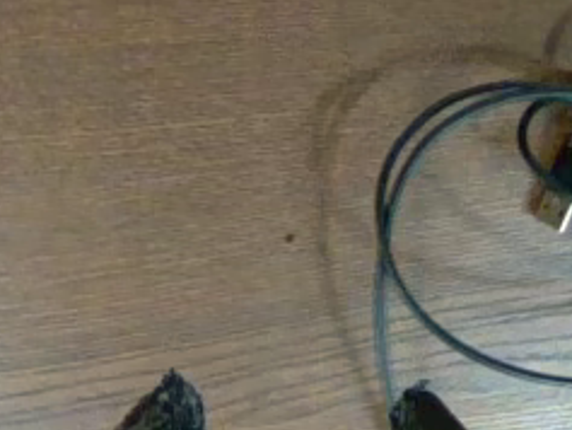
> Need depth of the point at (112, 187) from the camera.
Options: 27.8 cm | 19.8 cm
27.8 cm
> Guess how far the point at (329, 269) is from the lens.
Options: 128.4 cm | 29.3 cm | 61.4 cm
29.3 cm
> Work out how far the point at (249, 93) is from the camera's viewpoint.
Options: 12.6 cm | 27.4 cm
27.4 cm
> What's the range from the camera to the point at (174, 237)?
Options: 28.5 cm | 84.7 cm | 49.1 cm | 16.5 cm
28.5 cm
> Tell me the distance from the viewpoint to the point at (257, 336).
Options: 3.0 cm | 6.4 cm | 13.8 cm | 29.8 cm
29.8 cm
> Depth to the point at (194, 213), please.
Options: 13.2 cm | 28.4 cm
28.4 cm
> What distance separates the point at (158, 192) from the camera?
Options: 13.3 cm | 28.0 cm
28.0 cm
